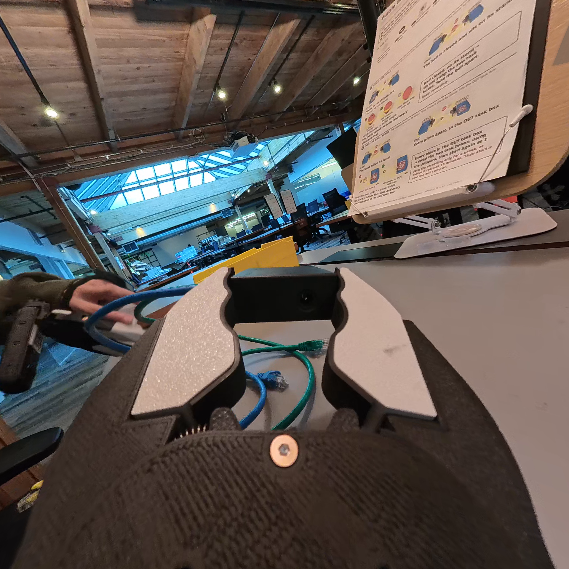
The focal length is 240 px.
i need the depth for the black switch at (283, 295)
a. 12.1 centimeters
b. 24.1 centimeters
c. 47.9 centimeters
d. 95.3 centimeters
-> a. 12.1 centimeters
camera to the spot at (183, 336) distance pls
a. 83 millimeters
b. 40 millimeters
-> a. 83 millimeters
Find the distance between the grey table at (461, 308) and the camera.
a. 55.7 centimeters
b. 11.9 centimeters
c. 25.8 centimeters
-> c. 25.8 centimeters
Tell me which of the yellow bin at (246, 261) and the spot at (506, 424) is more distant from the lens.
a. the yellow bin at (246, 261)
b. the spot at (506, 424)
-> a. the yellow bin at (246, 261)
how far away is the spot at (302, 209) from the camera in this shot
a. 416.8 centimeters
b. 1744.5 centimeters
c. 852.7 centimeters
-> a. 416.8 centimeters
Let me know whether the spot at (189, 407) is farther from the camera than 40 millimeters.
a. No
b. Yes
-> b. Yes
